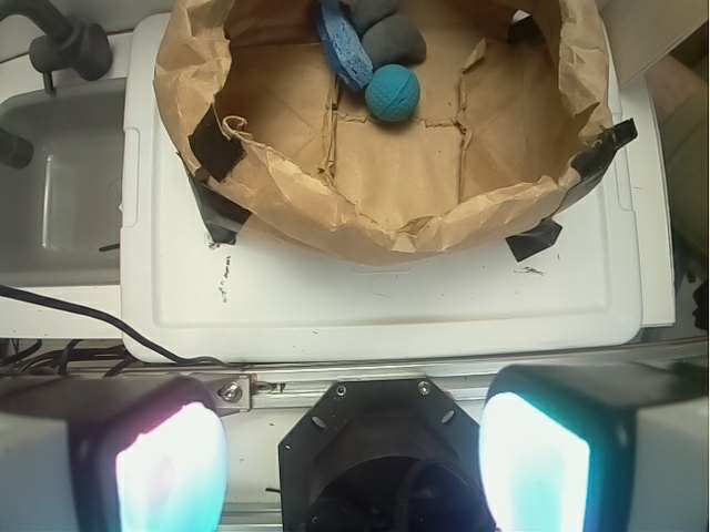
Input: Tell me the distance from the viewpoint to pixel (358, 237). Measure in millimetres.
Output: approx. 168 millimetres
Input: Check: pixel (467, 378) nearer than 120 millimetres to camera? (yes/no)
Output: no
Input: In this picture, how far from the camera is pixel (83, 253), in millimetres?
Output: approx. 373 millimetres
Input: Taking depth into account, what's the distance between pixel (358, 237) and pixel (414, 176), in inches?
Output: approx. 5.8 inches
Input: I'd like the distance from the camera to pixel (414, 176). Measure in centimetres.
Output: approx. 29.1 centimetres
